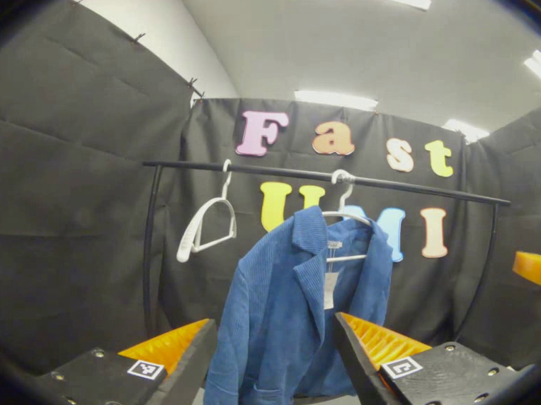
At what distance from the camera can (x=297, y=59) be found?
2256 mm

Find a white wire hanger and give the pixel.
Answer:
(346, 211)

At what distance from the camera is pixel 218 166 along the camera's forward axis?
0.496m

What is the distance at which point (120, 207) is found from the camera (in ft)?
2.840

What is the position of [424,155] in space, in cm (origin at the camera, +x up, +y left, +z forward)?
(30.3, -85.9, 102.6)

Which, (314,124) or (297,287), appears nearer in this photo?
(297,287)

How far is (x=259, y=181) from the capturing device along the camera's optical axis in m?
1.203

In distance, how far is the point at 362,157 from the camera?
3.707 feet

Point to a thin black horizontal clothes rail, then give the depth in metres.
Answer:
(416, 188), 0.441 metres

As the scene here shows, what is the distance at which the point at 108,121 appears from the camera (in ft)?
2.485

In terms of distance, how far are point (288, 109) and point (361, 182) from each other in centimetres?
102.8

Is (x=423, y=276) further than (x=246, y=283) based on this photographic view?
Yes

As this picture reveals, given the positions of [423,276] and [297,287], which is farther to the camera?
[423,276]

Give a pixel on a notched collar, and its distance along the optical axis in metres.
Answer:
[309,233], 0.360 metres

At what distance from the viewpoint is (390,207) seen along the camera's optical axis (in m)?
1.068

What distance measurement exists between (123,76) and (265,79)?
245.9 cm

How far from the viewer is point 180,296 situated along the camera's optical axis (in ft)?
3.371

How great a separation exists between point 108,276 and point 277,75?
10.241 feet

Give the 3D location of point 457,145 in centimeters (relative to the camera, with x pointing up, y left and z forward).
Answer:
(39.1, -112.2, 97.3)

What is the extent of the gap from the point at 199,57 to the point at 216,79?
1.514ft
